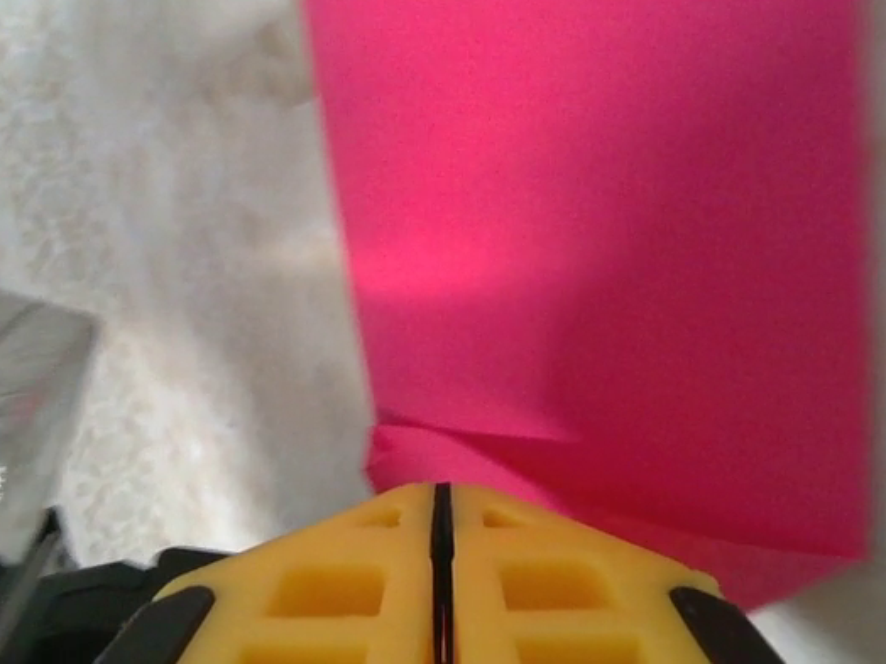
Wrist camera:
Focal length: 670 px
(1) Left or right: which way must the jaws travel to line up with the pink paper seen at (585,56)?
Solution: right
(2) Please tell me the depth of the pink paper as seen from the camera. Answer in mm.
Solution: 91 millimeters
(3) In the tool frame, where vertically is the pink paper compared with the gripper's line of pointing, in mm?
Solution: up 59 millimeters
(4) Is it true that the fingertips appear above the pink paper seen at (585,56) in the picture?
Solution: no
